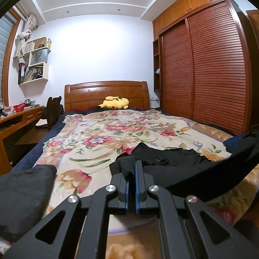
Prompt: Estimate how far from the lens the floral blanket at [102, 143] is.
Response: 2.5 feet

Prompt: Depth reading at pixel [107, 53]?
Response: 6.0 feet

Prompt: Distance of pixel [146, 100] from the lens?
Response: 7.0 feet

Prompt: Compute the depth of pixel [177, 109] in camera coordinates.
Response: 5.1 feet

